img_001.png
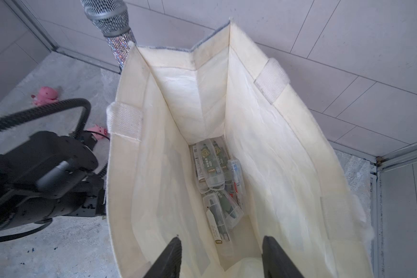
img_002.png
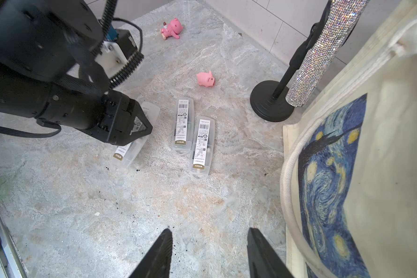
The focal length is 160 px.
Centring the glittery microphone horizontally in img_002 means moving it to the left.
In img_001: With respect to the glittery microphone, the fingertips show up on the right side of the frame.
